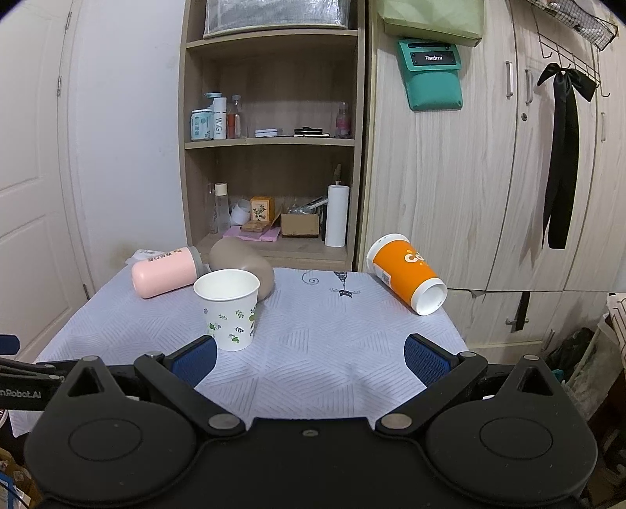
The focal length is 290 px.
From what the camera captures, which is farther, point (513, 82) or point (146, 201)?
point (146, 201)

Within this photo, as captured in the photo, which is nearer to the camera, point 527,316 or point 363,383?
point 363,383

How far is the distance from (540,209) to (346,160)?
643 mm

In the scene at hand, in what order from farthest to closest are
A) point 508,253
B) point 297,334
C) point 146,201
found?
1. point 146,201
2. point 508,253
3. point 297,334

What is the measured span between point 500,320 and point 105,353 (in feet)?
3.307

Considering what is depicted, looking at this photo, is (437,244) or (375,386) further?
(437,244)

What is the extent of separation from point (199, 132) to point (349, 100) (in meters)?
0.490

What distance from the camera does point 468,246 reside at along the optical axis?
689 mm

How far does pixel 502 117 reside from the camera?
20.80 inches

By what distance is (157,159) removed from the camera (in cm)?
104.4

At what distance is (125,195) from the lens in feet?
3.661

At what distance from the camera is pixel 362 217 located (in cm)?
70.9

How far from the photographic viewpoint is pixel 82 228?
3.808 ft

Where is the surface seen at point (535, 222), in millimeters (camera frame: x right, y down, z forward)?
(632, -137, 634)

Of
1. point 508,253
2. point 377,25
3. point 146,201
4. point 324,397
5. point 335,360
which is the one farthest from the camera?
point 146,201

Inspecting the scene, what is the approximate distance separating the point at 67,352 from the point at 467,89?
0.911 metres

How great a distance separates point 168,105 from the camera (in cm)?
94.3

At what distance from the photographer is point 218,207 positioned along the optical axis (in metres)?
0.908

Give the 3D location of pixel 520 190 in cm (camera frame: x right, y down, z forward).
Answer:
(55.5, -21.2, 60.3)

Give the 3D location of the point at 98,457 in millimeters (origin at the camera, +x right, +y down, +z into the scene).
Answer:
(-41, 35, 35)

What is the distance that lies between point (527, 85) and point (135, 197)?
1507mm

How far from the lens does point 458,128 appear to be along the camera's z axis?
56.2 centimetres

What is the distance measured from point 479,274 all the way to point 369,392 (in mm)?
613
